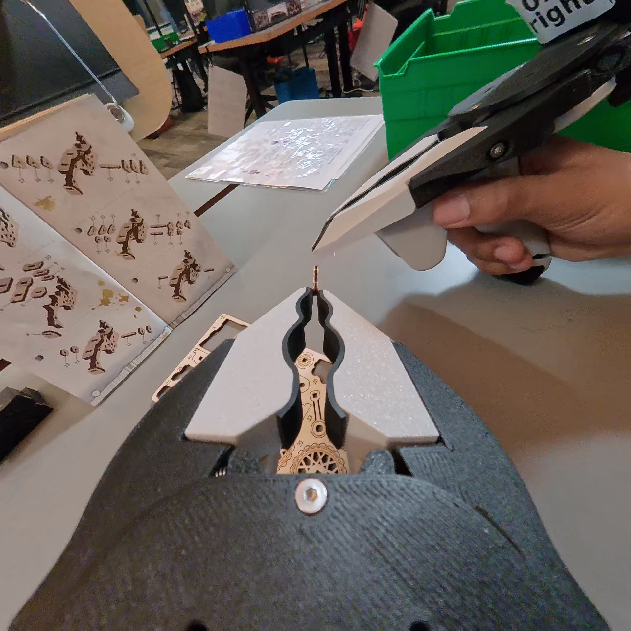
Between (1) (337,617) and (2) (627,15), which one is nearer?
(1) (337,617)

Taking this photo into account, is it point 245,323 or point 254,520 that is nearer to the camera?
point 254,520

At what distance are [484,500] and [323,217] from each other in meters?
0.30

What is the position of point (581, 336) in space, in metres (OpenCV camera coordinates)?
(0.170, 0.013, 0.169)

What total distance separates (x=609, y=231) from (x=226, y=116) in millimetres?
2760

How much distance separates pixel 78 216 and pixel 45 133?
0.05 m

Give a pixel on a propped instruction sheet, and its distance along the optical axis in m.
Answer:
[102, 239], 0.212 m

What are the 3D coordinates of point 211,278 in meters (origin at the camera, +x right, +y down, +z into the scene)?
(-0.105, -0.037, 0.269)

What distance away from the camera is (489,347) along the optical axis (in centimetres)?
17.8

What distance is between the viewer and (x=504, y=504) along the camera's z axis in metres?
0.05

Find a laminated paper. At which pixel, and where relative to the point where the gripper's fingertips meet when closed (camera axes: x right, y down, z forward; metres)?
(290, 150), offset (-0.042, -0.261, 0.288)

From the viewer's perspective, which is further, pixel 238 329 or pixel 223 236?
pixel 223 236

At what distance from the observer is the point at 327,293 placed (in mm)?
126

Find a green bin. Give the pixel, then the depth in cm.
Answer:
(444,75), 24.8 cm

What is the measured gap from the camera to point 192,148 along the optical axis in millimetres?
2845

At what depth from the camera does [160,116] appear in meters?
0.25

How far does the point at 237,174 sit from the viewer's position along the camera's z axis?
43.3 cm

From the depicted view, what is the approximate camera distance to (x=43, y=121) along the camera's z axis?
18.1 cm

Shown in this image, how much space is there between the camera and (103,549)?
4.7cm

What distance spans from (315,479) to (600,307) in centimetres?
23.1
